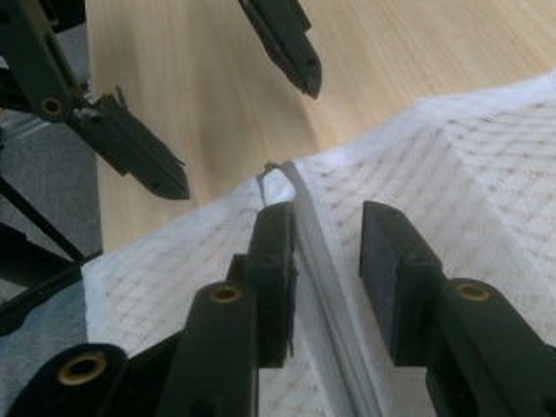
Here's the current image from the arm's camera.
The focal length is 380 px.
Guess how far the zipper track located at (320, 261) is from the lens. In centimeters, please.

13.1 cm.

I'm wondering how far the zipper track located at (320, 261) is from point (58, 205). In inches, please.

49.1 in.

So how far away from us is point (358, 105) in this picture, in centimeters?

15.4 cm.

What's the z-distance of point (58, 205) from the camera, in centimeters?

117.3 cm.

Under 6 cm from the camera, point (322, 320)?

No.

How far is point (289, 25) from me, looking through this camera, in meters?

0.118 m.

